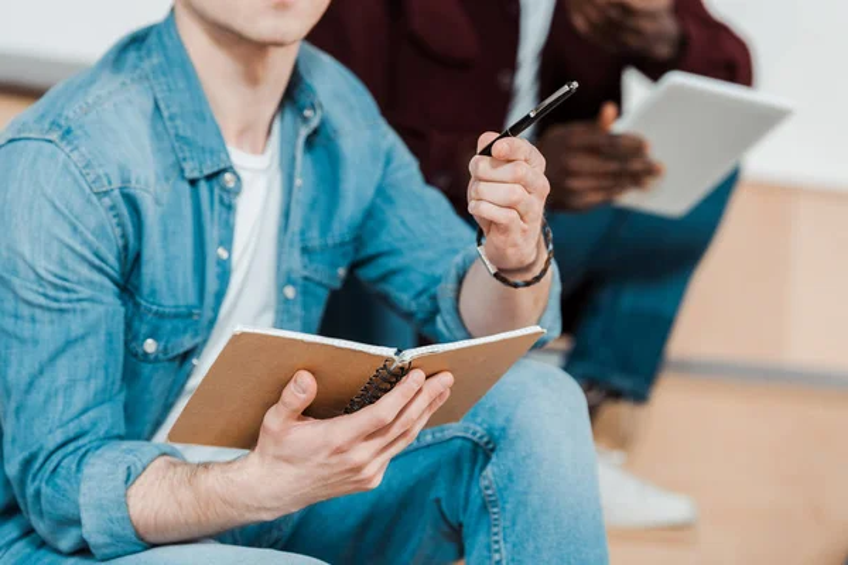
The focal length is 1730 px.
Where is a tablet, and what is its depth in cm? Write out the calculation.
Location: (696, 137)
Edge pixels: (618, 205), (752, 89)
Size in pixels = sqrt((752 - 618)**2 + (205 - 89)**2) = 177 px
True size ~ 20.9 cm
Distance = focal length * true size / size in pixels = 1730 * 20.9 / 177 = 204.3 cm
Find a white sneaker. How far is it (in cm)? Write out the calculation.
Location: (639, 499)
Edge pixels: (598, 476), (693, 524)
Size in pixels = sqrt((693 - 598)**2 + (524 - 476)**2) = 106 px
True size ~ 13.5 cm
Distance = focal length * true size / size in pixels = 1730 * 13.5 / 106 = 220.3 cm
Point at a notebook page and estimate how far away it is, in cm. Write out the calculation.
Location: (318, 339)
Edge pixels: (236, 326), (395, 352)
Size in pixels = sqrt((395 - 236)**2 + (352 - 326)**2) = 161 px
True size ~ 11.9 cm
Distance = focal length * true size / size in pixels = 1730 * 11.9 / 161 = 127.9 cm
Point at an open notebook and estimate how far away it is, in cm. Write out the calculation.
Location: (335, 377)
Edge pixels: (191, 397), (542, 335)
Size in pixels = sqrt((542 - 191)**2 + (397 - 335)**2) = 356 px
True size ~ 27.5 cm
Distance = focal length * true size / size in pixels = 1730 * 27.5 / 356 = 133.6 cm
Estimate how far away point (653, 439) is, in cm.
250.0
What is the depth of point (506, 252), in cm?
146.5
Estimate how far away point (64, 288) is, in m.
1.394
